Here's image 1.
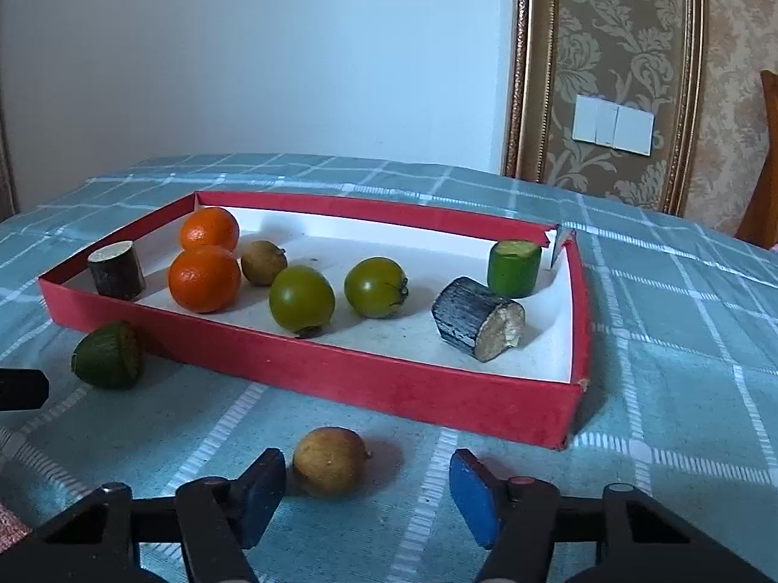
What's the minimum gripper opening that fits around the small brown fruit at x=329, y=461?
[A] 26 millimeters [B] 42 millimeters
A
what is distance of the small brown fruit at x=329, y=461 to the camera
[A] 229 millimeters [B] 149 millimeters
B
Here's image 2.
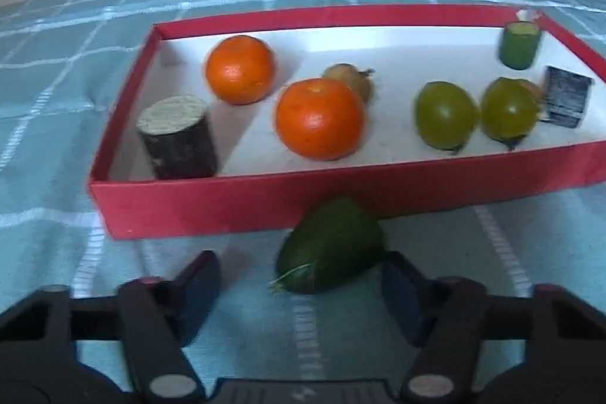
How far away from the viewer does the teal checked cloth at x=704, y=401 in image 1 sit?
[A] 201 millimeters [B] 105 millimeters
A
